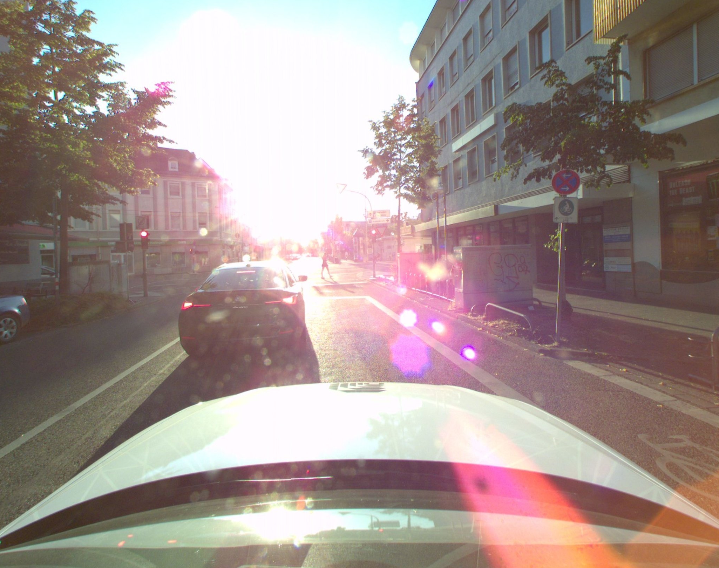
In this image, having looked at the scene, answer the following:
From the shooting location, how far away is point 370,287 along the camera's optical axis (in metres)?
16.2

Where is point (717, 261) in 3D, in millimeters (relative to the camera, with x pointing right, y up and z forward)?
(8297, 538, 8063)

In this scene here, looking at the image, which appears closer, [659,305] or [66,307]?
[659,305]

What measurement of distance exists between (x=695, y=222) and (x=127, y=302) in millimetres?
16908

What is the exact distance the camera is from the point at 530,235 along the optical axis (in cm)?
1370

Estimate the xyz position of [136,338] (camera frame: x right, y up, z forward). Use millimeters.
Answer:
(-4370, -1044, 6685)

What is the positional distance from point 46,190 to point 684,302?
17.8 metres

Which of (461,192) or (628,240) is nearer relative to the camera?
(628,240)

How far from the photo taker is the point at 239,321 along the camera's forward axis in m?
4.67

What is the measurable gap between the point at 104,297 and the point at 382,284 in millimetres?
11210

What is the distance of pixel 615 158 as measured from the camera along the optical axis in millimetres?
5124

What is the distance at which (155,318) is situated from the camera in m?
9.22

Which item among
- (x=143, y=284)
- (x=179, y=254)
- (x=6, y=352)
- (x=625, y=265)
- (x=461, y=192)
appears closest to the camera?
(x=6, y=352)

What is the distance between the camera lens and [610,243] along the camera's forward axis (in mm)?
10093

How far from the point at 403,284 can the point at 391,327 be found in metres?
8.39

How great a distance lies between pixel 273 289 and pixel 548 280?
12266 mm

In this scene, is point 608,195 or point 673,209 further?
point 608,195

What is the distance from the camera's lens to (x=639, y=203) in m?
9.21

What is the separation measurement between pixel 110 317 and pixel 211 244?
106 feet

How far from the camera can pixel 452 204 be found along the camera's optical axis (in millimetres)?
20517

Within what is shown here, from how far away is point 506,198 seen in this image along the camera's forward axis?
1501 cm

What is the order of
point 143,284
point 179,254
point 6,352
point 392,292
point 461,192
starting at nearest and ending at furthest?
1. point 6,352
2. point 392,292
3. point 461,192
4. point 143,284
5. point 179,254

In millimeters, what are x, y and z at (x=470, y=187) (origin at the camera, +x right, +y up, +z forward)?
(5985, 5151, 18108)
